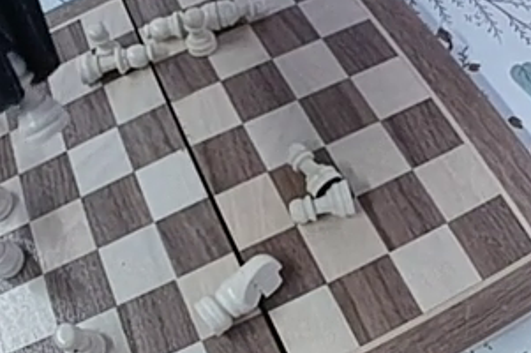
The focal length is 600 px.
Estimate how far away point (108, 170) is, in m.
0.293
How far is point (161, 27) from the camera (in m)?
0.321
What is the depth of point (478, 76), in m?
0.318
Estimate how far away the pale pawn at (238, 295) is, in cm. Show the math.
True span ≈ 3.9 cm
Opposite edges: (205, 322), (280, 262)
Span in pixels = sqrt((280 - 205)^2 + (322 - 262)^2) = 96 px
Distance = focal length * true span / span in pixels = 600 * 3.9 / 96 = 24.4 cm
